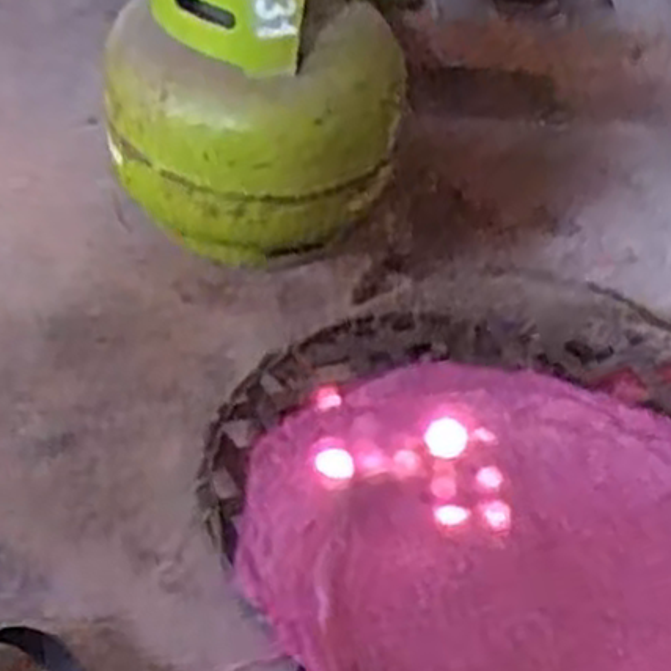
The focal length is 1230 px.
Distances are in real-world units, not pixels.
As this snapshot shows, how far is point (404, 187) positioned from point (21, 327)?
17.74 inches

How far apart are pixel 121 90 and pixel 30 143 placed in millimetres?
183

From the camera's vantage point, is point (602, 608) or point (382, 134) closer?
point (602, 608)

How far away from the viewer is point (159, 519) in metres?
0.870

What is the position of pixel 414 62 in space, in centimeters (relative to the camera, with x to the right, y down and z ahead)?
(8.2, -28.1, 134.4)

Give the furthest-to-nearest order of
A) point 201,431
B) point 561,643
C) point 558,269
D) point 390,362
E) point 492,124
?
point 492,124
point 558,269
point 390,362
point 201,431
point 561,643

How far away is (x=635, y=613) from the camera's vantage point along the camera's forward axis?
0.827m

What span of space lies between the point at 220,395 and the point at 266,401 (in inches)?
1.43

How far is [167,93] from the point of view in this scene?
3.269 feet

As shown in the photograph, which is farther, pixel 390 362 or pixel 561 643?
pixel 390 362

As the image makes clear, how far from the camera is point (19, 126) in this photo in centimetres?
119.4

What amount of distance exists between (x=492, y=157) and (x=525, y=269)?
0.256m

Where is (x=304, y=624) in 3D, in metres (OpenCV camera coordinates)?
(-0.020, 0.188, 0.780)

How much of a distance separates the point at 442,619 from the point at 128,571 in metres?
0.220

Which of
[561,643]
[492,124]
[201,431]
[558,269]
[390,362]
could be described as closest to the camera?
[561,643]

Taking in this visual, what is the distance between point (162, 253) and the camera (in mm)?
1119

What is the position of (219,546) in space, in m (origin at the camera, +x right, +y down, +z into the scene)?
(-0.083, 0.149, 0.859)

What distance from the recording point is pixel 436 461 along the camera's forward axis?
89.9 cm

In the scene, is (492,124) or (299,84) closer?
(299,84)

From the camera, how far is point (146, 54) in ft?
3.360

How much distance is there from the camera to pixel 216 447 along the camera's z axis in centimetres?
92.9

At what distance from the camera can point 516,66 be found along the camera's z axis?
4.469ft

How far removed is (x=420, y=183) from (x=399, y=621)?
0.610m
